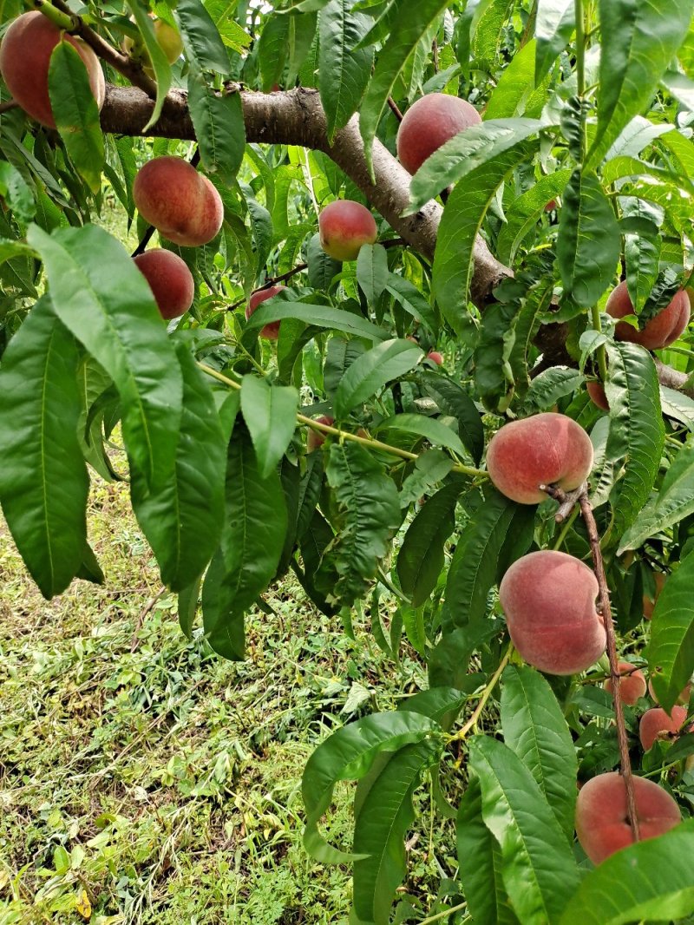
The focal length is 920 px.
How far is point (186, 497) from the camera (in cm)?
38.3
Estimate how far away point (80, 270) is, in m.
0.361
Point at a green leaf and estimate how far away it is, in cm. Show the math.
Position in the image: (540, 739)
Edges: (513, 665), (572, 839)
Apparent size = √((572 - 513)² + (839 - 665)²) = 184 px
Actual size ≈ 9.4 cm
Distance from the camera = focal length × actual size / apparent size = 920 × 9.4 / 184 = 47.0 cm
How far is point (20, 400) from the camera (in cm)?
37.0
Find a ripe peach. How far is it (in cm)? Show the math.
Position in the image: (553, 612)
Edges: (530, 552), (576, 672)
Apparent size = √((576 - 530)² + (672 - 552)²) = 129 px
Actual size ≈ 7.4 cm
Distance from the camera = focal length × actual size / apparent size = 920 × 7.4 / 129 = 52.8 cm
